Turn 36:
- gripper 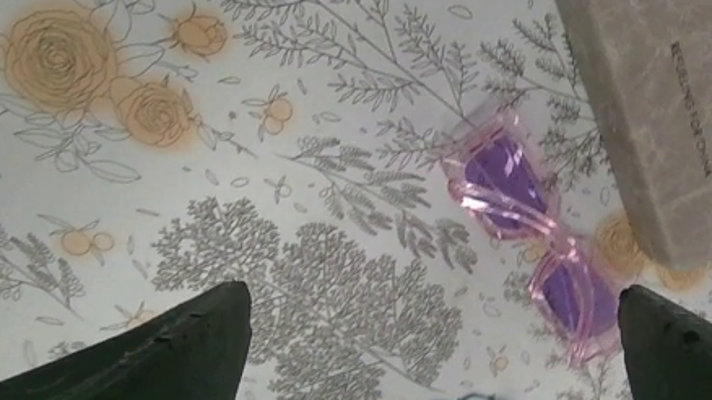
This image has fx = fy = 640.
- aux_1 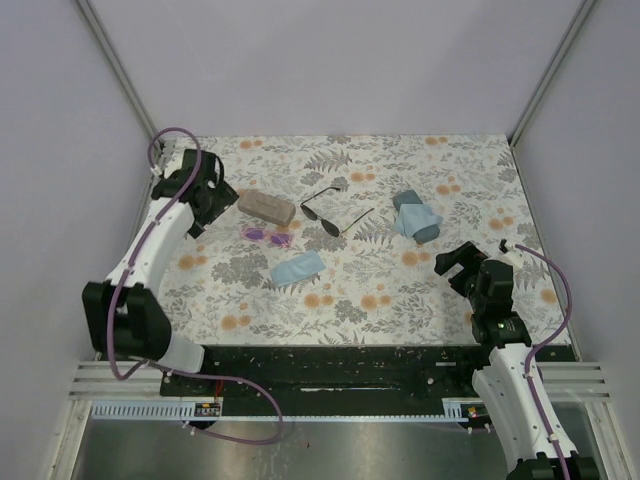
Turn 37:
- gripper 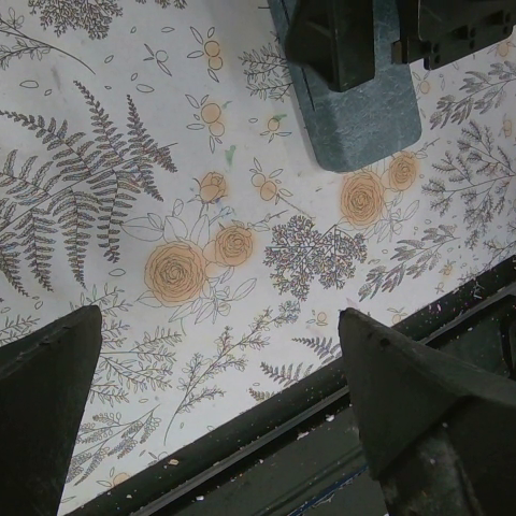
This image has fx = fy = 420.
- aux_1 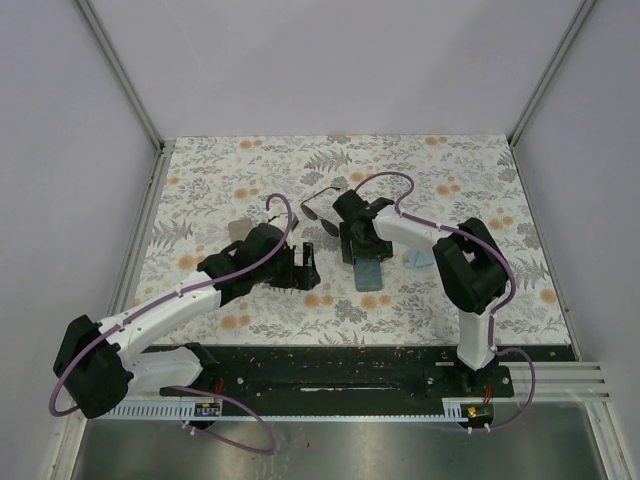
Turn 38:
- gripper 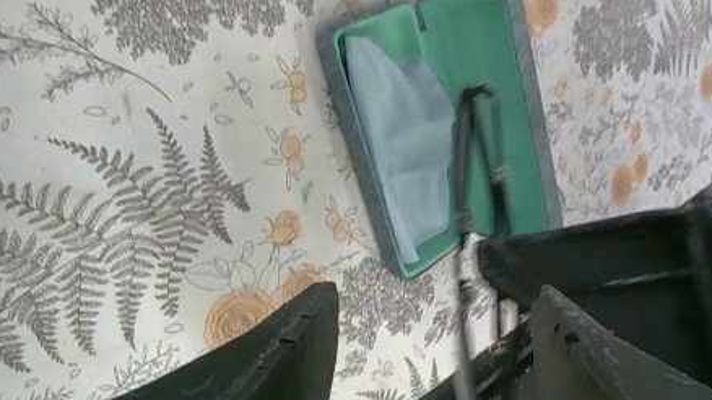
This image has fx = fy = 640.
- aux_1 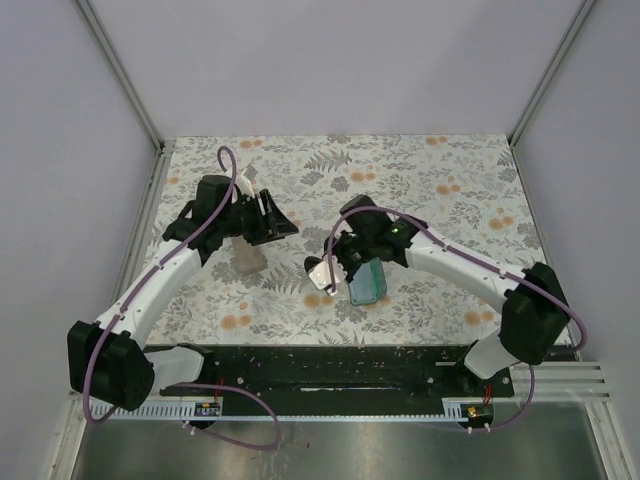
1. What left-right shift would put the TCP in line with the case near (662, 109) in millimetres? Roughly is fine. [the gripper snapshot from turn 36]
right 102 millimeters
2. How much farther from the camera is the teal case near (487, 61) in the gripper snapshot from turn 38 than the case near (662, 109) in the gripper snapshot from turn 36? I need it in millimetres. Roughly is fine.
74 millimeters
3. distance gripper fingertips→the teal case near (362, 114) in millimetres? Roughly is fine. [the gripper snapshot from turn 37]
~172 millimeters
